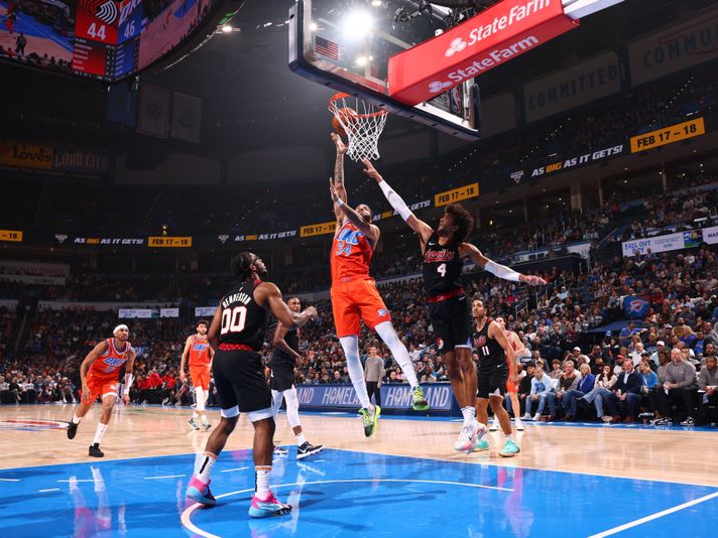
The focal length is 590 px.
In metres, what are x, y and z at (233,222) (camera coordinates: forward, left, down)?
(39.90, 8.40, -3.14)

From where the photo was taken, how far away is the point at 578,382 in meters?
12.8

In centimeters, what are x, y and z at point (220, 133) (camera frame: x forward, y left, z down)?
(3791, 881, -862)

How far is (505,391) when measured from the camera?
1251cm

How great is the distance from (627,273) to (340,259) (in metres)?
15.9

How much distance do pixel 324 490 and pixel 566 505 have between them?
198 centimetres

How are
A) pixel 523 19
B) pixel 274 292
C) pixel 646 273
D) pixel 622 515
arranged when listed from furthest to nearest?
pixel 646 273, pixel 523 19, pixel 274 292, pixel 622 515

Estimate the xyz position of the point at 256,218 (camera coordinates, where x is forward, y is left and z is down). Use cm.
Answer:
(3884, 667, -332)

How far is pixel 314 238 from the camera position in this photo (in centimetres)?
3530

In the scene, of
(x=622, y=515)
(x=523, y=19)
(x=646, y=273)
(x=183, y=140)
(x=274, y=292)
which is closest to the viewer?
(x=622, y=515)

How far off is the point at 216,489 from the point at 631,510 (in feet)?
10.9

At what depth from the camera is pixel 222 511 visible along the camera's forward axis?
4310 millimetres

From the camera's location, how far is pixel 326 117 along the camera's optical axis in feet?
117

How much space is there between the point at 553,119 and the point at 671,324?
17257 millimetres

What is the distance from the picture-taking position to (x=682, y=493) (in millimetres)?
4381

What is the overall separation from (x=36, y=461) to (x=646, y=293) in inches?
627

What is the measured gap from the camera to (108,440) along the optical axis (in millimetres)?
9570

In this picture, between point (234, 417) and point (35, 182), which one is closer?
point (234, 417)

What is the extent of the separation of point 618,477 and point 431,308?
2.29m

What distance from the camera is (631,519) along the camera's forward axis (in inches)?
143

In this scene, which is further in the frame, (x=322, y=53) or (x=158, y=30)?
(x=158, y=30)

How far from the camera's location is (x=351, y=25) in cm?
827
